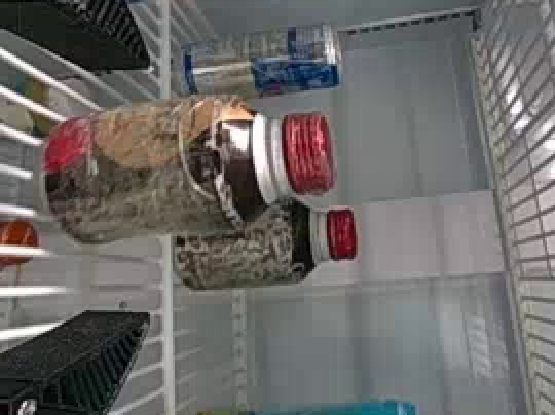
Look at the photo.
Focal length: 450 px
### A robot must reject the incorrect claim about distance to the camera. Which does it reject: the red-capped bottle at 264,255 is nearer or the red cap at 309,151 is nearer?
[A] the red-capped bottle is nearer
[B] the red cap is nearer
A

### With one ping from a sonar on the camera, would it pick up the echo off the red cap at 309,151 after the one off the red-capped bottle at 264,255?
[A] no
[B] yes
A

